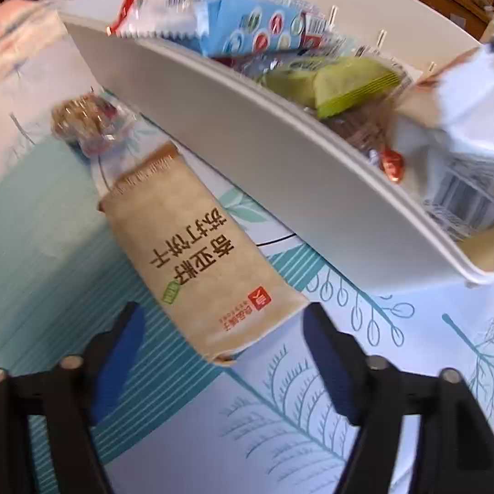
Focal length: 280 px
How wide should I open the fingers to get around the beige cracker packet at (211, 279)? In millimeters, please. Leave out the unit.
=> 61
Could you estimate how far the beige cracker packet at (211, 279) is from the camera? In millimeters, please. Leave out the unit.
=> 147
